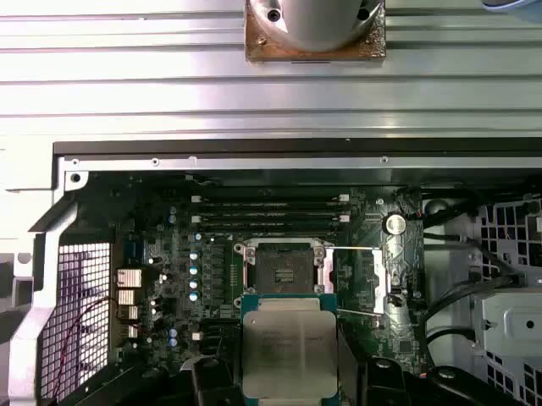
Query: Of the point at (13, 255) and the point at (294, 33), which lies nearer to the camera?
Result: point at (13, 255)
Query: how far away is the point at (150, 231) from the camera in this shot
I need it in millimeters. Digits only.
Result: 350
Query: Is it the case that the point at (118, 171) lies farther from the camera than the point at (235, 57)?
Result: No.
Query: Depth of the point at (52, 153) from the viewer, in millimeters? Digits only.
Result: 205
